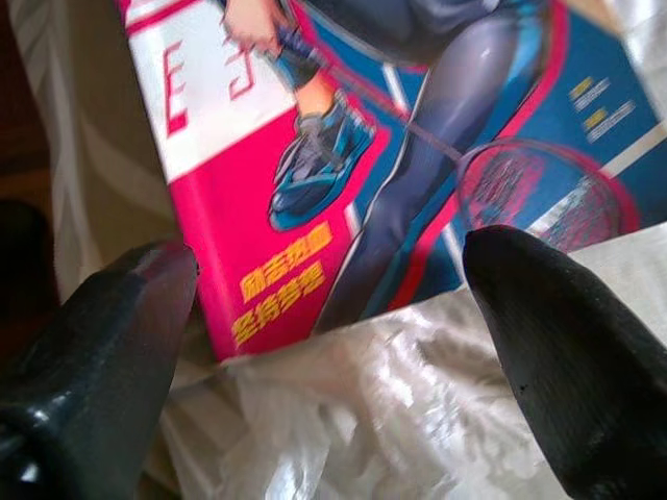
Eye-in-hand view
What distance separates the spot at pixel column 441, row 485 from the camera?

Roughly 10.8 centimeters

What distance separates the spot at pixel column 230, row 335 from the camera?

Roughly 10.6 centimeters

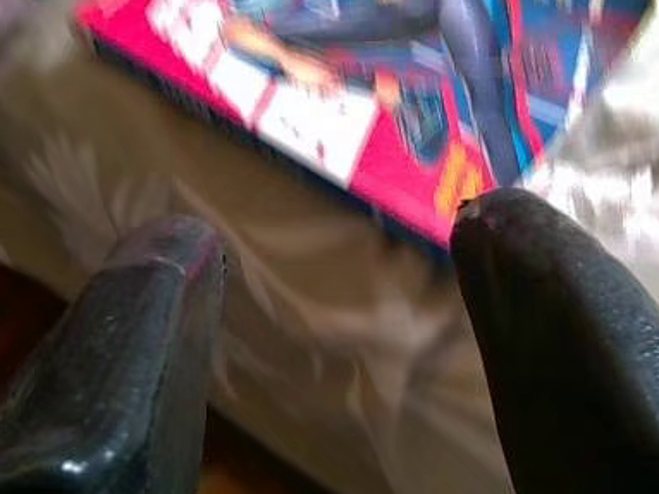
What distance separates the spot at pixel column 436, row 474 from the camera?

Roughly 24.1 centimeters

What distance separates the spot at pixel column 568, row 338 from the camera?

Roughly 6.5 centimeters

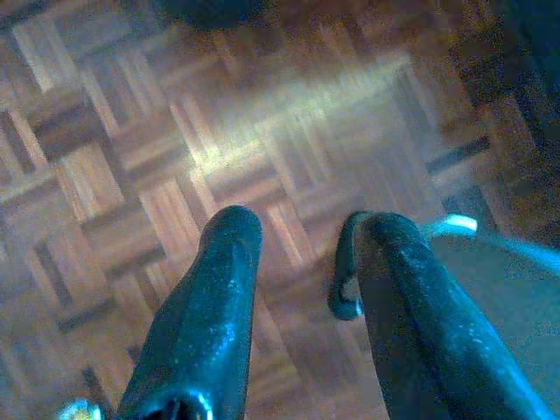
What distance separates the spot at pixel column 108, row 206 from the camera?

Roughly 65.2 centimeters

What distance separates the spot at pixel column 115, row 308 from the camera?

Roughly 65.9 centimeters

